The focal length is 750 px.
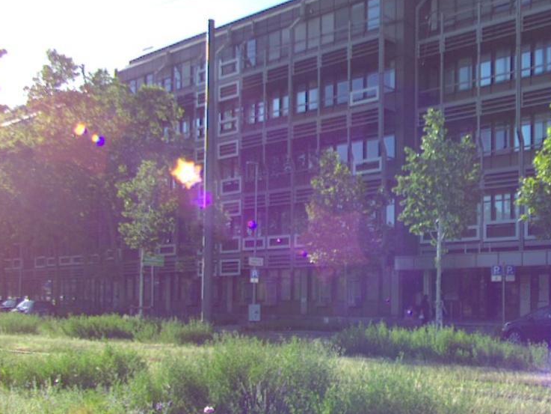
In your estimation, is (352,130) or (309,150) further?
(309,150)

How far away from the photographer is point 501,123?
41.8 m

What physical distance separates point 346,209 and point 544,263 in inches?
372

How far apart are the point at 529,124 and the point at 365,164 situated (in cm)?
965

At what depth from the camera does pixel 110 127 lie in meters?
59.1

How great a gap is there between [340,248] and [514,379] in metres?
27.3

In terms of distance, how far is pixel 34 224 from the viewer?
2241 inches

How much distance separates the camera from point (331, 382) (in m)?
7.83

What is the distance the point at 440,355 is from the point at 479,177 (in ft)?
17.2

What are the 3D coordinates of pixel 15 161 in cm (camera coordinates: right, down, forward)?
(-1557, -256, 4756)

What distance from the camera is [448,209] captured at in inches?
716

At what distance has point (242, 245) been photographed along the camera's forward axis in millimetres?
51513

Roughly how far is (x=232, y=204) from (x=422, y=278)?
57.9ft

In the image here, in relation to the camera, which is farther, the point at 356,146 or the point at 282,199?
the point at 282,199

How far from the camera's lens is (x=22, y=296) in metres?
82.6

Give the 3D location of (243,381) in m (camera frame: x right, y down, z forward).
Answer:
(-0.32, 1.73, 7.60)

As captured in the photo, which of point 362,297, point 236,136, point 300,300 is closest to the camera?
point 362,297

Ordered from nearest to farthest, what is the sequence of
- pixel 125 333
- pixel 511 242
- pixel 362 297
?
pixel 125 333 < pixel 511 242 < pixel 362 297

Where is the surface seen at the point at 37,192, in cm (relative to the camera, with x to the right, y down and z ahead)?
(-1494, -80, 4953)

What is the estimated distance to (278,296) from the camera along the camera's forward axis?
50171 millimetres

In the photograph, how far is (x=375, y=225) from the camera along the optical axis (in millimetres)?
37162

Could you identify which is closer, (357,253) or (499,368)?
(499,368)

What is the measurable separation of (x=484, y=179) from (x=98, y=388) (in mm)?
11602
